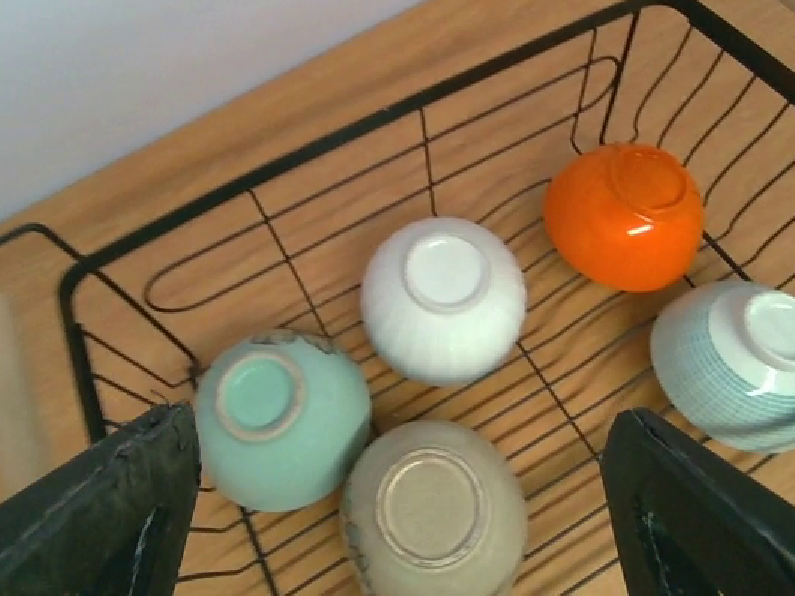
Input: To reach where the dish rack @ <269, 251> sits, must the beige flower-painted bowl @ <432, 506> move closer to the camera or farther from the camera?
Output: farther
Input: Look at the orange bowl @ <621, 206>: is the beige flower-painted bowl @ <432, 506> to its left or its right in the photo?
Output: left
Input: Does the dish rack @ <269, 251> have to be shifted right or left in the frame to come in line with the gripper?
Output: right
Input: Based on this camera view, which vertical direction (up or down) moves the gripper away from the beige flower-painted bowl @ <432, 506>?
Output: up
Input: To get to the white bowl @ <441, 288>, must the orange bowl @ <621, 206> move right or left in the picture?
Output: left
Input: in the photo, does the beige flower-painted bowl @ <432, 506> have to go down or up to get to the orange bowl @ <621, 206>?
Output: up
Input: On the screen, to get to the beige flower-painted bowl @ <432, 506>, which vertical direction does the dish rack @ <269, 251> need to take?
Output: down
